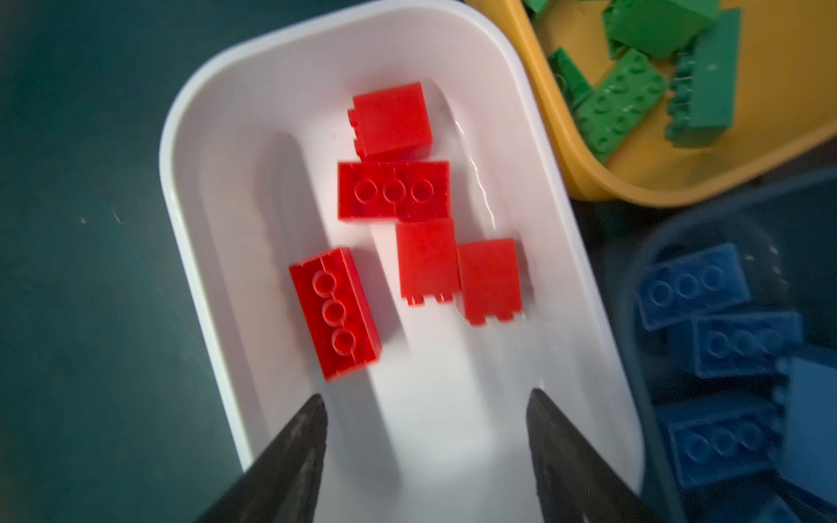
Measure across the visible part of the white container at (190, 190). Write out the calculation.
Physical size ≈ 16.2 cm
Edge pixels: (203, 338), (576, 225)
Size in pixels = √((576 − 203)² + (338 − 225)²) = 390 px
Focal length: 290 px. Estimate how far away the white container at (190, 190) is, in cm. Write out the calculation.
Distance = focal length × physical size ÷ size in pixels = 290 × 16.2 ÷ 390 = 12.0 cm
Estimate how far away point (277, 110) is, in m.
0.144
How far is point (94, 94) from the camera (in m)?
0.189
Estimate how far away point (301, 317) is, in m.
0.173
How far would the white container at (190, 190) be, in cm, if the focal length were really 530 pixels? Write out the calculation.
Distance = focal length × physical size ÷ size in pixels = 530 × 16.2 ÷ 390 = 22.0 cm
